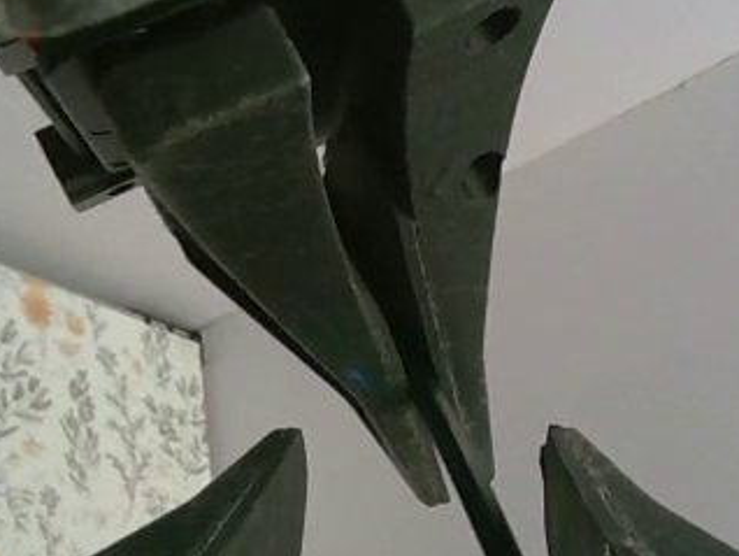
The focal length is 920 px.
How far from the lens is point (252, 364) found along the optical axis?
877mm

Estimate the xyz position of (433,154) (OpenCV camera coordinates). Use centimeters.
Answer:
(0.9, -1.7, 13.2)

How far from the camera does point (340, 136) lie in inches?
6.03

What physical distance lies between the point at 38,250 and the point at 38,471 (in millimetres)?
188

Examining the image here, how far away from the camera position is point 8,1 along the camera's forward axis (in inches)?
3.67

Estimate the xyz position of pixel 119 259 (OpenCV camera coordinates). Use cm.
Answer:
(-21.3, -1.5, 80.1)

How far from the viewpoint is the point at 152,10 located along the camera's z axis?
0.10m

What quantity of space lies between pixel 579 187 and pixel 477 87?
0.64 metres

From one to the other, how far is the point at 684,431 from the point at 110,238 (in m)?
0.48

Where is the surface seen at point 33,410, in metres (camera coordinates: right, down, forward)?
(-0.255, 0.101, 0.707)

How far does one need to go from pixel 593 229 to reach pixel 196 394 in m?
0.40

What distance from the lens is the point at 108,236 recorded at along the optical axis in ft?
2.53

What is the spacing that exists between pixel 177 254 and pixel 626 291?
0.39 meters

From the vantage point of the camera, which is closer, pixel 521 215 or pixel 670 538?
pixel 670 538

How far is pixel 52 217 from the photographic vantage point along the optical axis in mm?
740

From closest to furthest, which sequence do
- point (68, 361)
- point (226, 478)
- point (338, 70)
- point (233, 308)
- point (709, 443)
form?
point (226, 478) < point (338, 70) < point (709, 443) < point (68, 361) < point (233, 308)

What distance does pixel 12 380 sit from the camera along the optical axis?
702 mm

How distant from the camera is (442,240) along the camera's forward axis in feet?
0.48

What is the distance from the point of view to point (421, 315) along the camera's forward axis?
155mm

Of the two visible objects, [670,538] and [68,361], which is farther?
[68,361]

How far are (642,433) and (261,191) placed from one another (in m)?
0.59

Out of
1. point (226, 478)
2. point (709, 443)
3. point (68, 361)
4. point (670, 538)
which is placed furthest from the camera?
point (68, 361)

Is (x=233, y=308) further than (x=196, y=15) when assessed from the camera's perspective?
Yes
